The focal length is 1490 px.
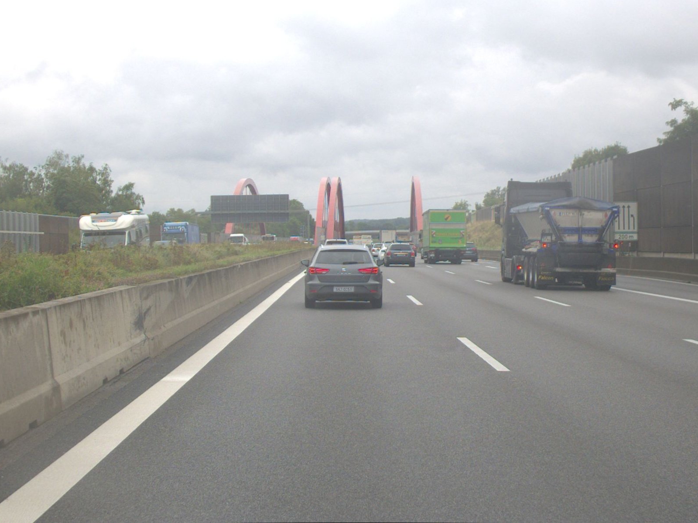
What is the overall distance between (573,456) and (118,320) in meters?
6.70

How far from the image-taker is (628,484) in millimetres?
9396

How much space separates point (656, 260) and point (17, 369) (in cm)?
6050

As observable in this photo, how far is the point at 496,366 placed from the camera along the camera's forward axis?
18.1 meters

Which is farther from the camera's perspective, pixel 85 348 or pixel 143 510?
pixel 85 348

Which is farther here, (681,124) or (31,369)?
(681,124)

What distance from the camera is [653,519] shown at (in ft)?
27.0

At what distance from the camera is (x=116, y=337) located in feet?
51.6

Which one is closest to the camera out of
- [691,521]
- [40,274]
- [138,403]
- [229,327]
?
[691,521]

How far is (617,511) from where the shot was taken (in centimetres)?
847

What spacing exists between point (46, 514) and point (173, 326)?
40.4 ft

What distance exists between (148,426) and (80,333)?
1895 millimetres

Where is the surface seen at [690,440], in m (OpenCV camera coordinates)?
(2.64, 1.38, 11.56)

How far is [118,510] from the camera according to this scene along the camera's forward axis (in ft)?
27.6

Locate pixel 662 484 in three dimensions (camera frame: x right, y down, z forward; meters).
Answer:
(2.00, 1.41, 9.53)

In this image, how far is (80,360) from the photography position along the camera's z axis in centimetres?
1355

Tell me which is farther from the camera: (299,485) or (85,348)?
(85,348)

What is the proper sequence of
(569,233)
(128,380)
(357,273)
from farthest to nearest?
1. (569,233)
2. (357,273)
3. (128,380)

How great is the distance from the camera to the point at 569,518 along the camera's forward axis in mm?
8233

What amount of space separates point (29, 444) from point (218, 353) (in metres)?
8.85

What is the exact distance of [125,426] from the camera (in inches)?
473

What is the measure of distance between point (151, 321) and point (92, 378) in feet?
14.6

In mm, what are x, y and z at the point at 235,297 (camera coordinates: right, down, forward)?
(-2379, 752, 31435)
